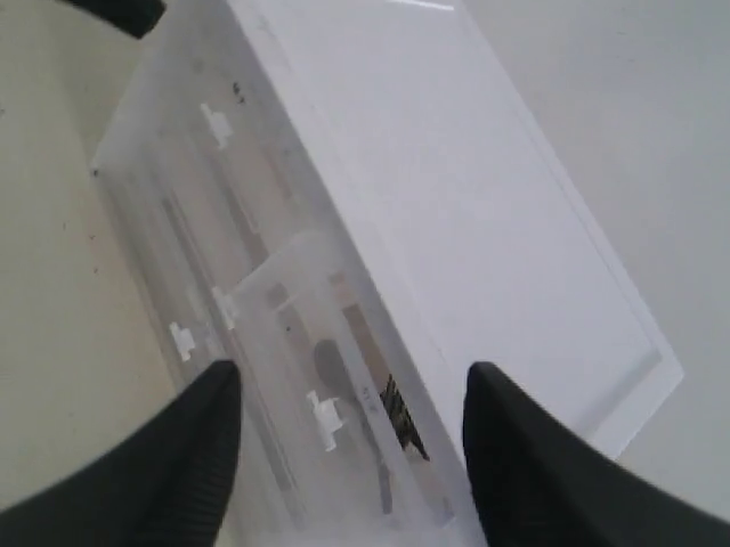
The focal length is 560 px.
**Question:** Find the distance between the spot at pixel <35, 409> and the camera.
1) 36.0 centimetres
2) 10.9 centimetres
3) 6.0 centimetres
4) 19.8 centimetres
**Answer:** 1

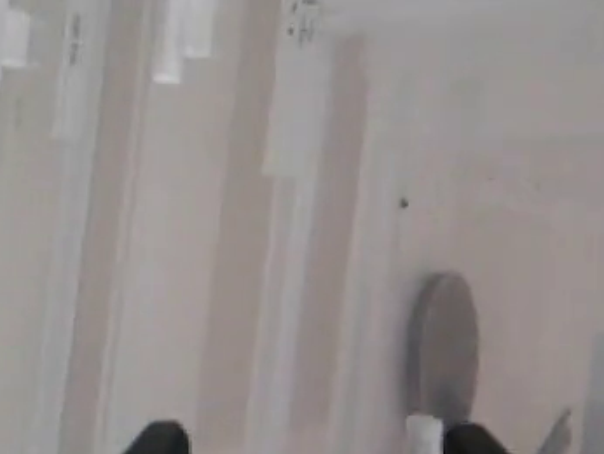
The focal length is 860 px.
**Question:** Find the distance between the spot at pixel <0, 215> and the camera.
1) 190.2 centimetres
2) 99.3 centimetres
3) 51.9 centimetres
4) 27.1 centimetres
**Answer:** 4

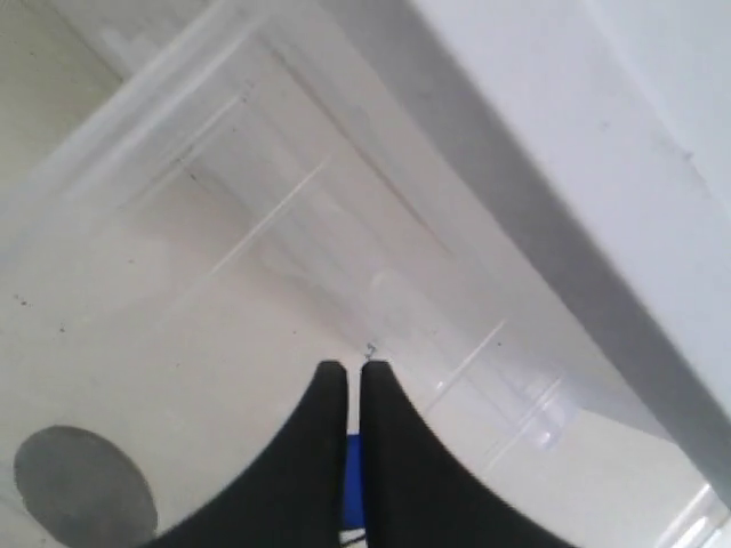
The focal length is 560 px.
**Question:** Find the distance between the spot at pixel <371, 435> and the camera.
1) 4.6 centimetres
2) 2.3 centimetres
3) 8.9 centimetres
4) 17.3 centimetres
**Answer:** 3

